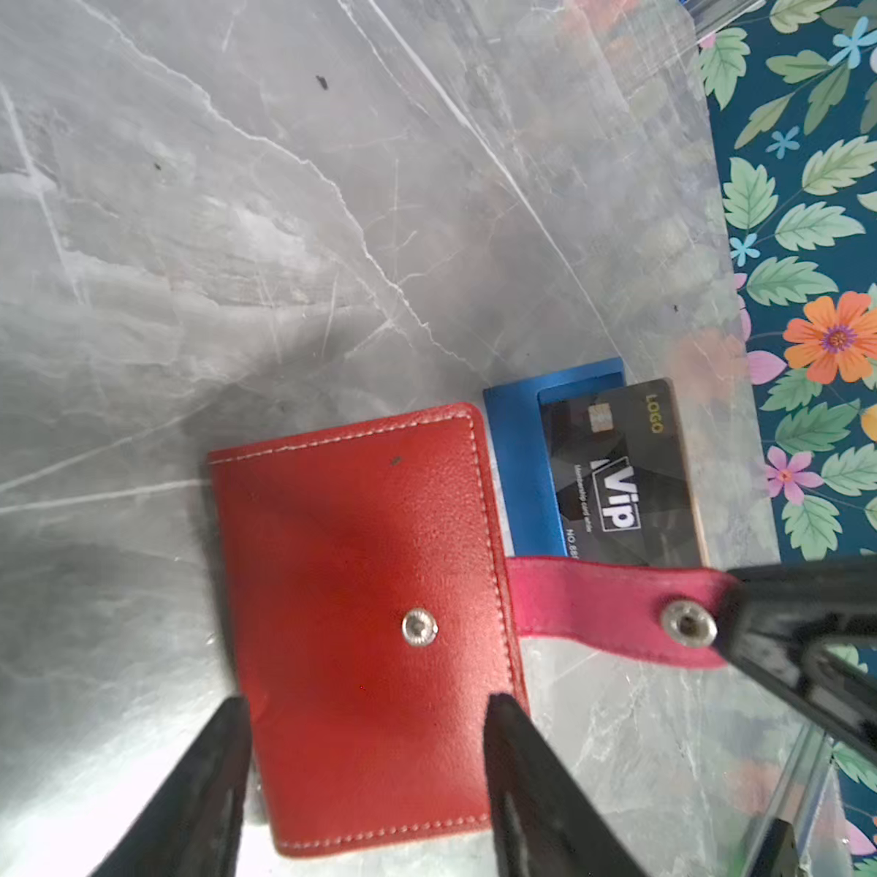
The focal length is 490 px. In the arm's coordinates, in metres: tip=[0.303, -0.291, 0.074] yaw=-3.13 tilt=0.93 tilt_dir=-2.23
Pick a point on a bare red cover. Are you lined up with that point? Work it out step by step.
Bare red cover: at (359, 513)
Spot straight below the gripper: (372, 725)
Gap right in the picture ~ 0.015 m (as if seen from straight overhead; perspective puts the point's pixel left of the landing spot)
Gap up in the picture ~ 0.040 m
Picture right, in the arm's axes = (cos(yaw), sin(yaw)) = (cos(-3.13), sin(-3.13)) = (-1.000, -0.012)
Picture up, in the arm's axes = (-sin(yaw), cos(yaw)) = (0.012, -1.000)
Move = gap right * picture right + gap up * picture up = 0.015 * (-1.000, -0.012) + 0.040 * (0.012, -1.000) = (-0.015, -0.040) m
Goal = tip + move = (0.303, -0.291) + (-0.015, -0.040) = (0.288, -0.331) m
Distance to move = sqrt((-0.015)**2 + (-0.040)**2) = 0.043 m
Lined up (within 0.02 m)? 0.043 >= 0.02, so no
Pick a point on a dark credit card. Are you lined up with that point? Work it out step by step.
Dark credit card: at (612, 433)
Spot straight below the gripper: (372, 725)
Gap right in the picture ~ 0.148 m
Gap up in the picture ~ 0.076 m
Picture right, in the arm's axes = (cos(yaw), sin(yaw)) = (cos(-3.13), sin(-3.13)) = (-1.000, -0.012)
Picture up, in the arm's axes = (-sin(yaw), cos(yaw)) = (0.012, -1.000)
Move = gap right * picture right + gap up * picture up = 0.148 * (-1.000, -0.012) + 0.076 * (0.012, -1.000) = (-0.147, -0.078) m
Goal = tip + move = (0.303, -0.291) + (-0.147, -0.078) = (0.156, -0.369) m
Distance to move = sqrt((-0.147)**2 + (-0.078)**2) = 0.166 m
Lined up (within 0.02 m)? 0.166 >= 0.02, so no
